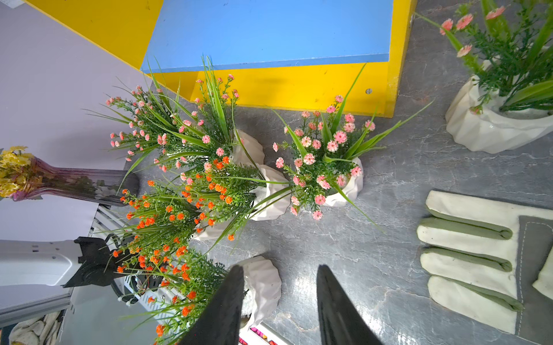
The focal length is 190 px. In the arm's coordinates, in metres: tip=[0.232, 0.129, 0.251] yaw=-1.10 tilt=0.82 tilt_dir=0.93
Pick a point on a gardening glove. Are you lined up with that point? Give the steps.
Gardening glove: at (490, 239)
Spot straight below the gripper: (345, 239)
Error right in the picture ≈ 0.166 m
Error up in the picture ≈ 0.006 m
Picture right, in the arm's axes = (cos(yaw), sin(yaw)) = (cos(-1.10), sin(-1.10)) = (0.454, -0.891)
Picture up, in the arm's axes = (-sin(yaw), cos(yaw)) = (0.891, 0.454)
Move = error right × picture right + error up × picture up = 0.166 × (0.454, -0.891) + 0.006 × (0.891, 0.454) = (0.081, -0.145) m
Target = tip + move = (0.232, 0.129) + (0.081, -0.145) = (0.313, -0.016) m
Distance to move = √(0.081² + (-0.145)²) = 0.166 m
Lined up (within 0.02 m)? 0.166 ≥ 0.02, so no
